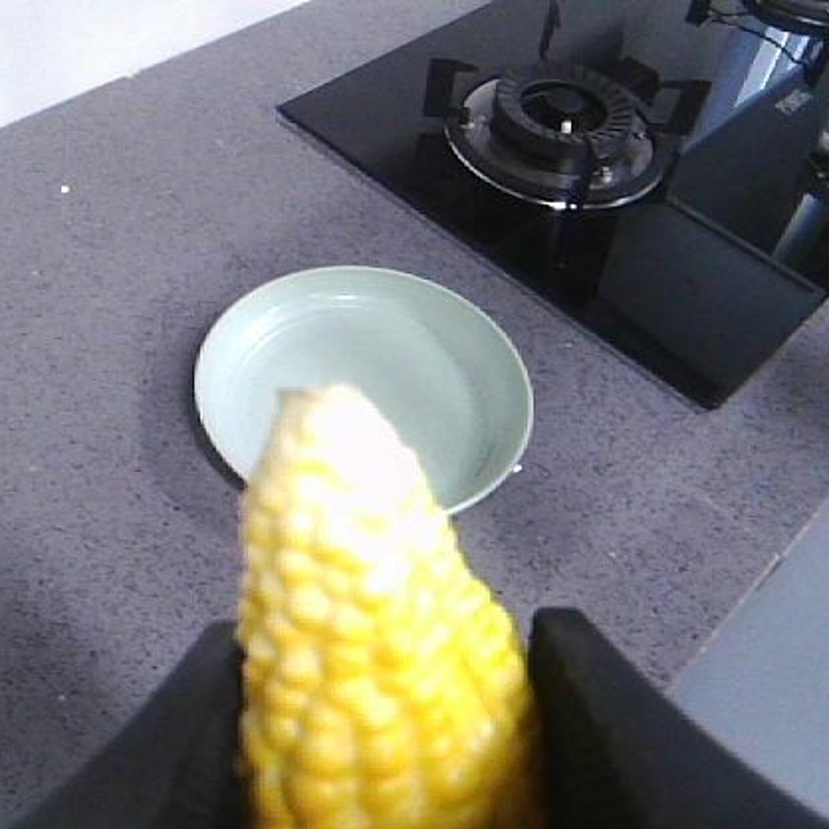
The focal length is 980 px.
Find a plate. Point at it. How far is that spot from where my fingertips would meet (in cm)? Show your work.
Where the fingertips would meet: at (389, 679), depth: about 12.0 cm
Plate: at (385, 332), depth: about 63.1 cm
Ahead = object depth - fingertip depth = 63.1 - 12.0 = 51.1 cm
Right of the fingertips: about -0.2 cm
Down from the fingertips: about -9.6 cm
Distance = sqrt(ahead^2 + right^2 + down^2) = sqrt(51.1^2 + (-0.2)^2 + (-9.6)^2) = 52.0 cm
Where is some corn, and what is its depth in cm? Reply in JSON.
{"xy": [391, 724], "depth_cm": 9.7}
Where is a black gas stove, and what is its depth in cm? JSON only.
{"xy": [677, 167], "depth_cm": 78.4}
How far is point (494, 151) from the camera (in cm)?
73.9
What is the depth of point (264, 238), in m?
0.681
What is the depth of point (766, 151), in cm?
81.2
